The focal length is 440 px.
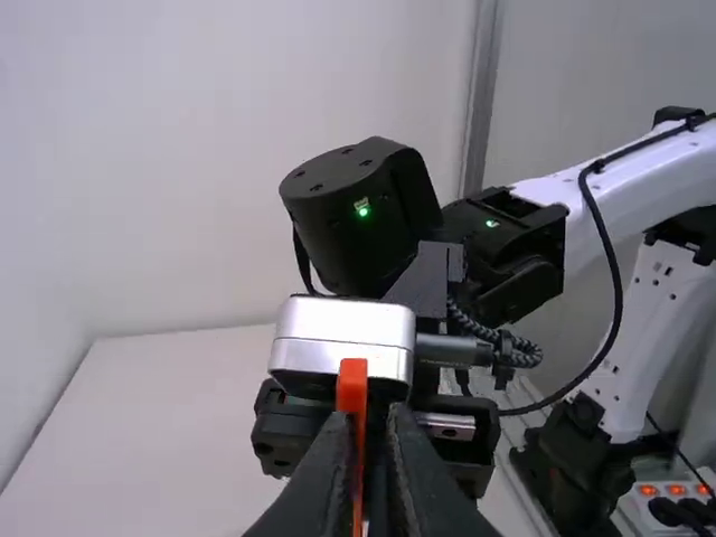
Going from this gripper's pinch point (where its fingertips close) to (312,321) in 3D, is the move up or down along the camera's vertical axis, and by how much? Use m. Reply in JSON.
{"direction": "up", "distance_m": 0.020}

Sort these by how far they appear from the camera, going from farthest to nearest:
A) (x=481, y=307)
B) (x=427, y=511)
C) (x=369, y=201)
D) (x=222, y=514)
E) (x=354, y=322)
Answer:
(x=222, y=514), (x=481, y=307), (x=369, y=201), (x=354, y=322), (x=427, y=511)

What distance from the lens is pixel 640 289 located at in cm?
40.7

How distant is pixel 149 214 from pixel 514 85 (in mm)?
721

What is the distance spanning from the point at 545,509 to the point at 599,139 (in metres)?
0.520

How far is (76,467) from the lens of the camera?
0.617m

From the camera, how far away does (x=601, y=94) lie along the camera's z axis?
0.633 metres

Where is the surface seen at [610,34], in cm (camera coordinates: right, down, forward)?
(34.2, -33.7, 61.0)

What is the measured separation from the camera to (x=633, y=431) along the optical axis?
43.5 cm

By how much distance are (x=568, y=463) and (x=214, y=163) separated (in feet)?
2.380

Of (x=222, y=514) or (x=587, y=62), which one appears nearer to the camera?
(x=222, y=514)

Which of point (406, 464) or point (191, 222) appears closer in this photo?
point (406, 464)

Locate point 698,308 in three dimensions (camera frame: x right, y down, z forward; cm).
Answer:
(29.7, 3.2, 38.8)

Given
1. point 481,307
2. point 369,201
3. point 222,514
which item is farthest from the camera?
point 222,514

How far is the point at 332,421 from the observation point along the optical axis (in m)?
0.083

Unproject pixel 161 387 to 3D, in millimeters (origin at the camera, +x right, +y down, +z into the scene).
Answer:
(-367, 204, 773)

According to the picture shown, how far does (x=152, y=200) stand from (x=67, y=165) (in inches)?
5.63

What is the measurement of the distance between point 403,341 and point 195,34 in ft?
2.531

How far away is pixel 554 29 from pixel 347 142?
396 mm

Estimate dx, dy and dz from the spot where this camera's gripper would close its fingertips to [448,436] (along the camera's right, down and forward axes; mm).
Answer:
(33, 33, 84)

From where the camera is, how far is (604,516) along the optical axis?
1.586 ft

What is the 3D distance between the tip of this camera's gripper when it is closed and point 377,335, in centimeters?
3.4

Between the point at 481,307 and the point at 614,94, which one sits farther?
the point at 614,94

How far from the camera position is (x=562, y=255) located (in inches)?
10.69

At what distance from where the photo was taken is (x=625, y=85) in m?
0.595

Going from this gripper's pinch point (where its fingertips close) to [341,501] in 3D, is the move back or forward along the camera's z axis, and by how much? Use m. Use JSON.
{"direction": "back", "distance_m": 0.025}

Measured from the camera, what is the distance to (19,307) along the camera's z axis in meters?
0.683
